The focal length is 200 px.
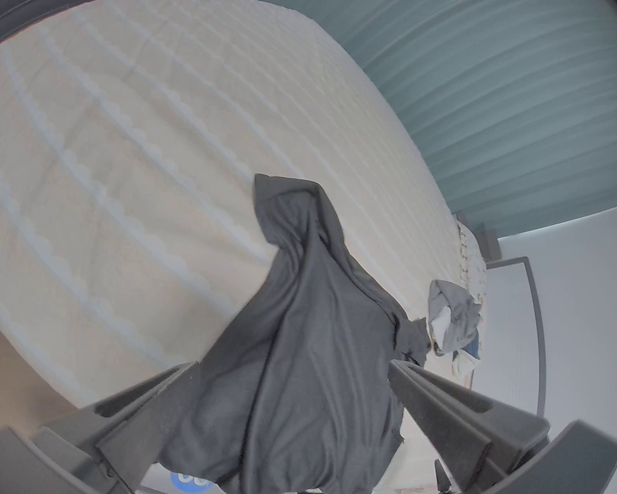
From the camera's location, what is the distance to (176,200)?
0.19m

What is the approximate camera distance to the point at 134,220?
0.16m

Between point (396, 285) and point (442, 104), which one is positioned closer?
point (396, 285)

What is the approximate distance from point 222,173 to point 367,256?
0.949ft

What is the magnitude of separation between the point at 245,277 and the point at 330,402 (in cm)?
21.7

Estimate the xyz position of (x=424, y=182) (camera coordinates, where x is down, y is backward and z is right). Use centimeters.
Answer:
(-31.3, -90.1, 55.6)

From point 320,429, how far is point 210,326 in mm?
219

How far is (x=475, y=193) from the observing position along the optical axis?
1.32 meters

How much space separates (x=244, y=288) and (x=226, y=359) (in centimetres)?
7.8

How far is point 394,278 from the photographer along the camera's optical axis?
1.462 feet

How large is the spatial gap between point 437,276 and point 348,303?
54.8 centimetres

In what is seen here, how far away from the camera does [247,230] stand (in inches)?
9.37

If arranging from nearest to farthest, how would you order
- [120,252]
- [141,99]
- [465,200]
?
[120,252], [141,99], [465,200]

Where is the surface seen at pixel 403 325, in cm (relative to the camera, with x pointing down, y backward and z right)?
(15.7, -38.5, 19.9)

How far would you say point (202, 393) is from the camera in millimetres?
152

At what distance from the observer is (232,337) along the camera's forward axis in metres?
0.19

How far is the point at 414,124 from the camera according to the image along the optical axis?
47.89 inches

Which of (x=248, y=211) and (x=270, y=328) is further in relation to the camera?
(x=248, y=211)

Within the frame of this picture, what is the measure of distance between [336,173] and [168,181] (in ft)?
0.98

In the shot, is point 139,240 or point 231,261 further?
point 231,261

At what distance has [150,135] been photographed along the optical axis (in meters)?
0.18

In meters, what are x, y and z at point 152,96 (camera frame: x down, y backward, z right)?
(-0.203, -0.189, -0.196)

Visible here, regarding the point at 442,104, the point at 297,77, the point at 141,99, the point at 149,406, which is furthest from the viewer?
the point at 442,104
